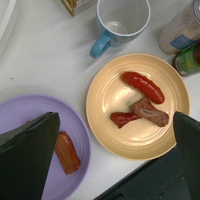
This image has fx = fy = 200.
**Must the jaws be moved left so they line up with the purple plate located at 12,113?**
Yes.

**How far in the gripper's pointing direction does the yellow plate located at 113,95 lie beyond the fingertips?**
15.9 cm.

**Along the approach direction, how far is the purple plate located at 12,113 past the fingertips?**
11.2 cm.

